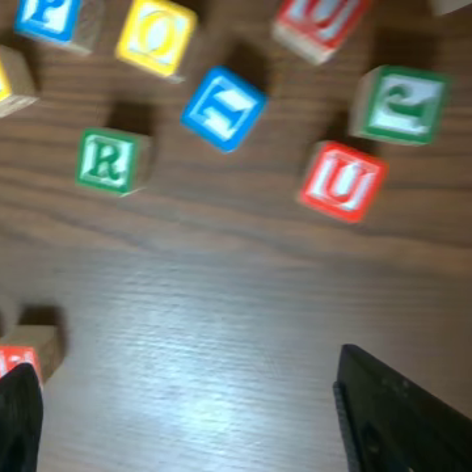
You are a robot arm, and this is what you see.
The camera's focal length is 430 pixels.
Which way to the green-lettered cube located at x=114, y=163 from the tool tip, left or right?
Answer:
left
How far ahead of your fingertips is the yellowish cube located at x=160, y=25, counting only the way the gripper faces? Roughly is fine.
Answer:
6 in
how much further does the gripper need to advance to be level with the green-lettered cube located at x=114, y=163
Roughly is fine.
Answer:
6 in
